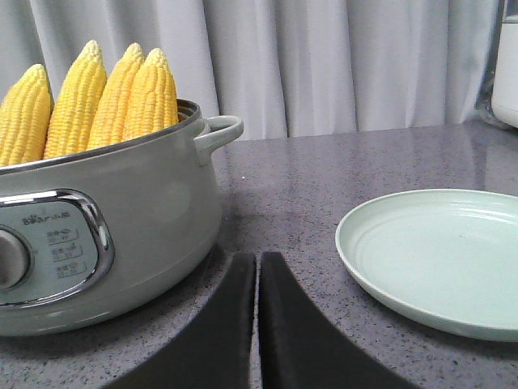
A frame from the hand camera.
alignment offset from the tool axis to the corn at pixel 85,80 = Left 17.0cm, up 2.1cm
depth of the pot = 25.7cm
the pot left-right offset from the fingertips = Left 9.6cm
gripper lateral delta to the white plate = Right 14.7cm
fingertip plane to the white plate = 18.9cm
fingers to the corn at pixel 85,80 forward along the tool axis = 31.7cm
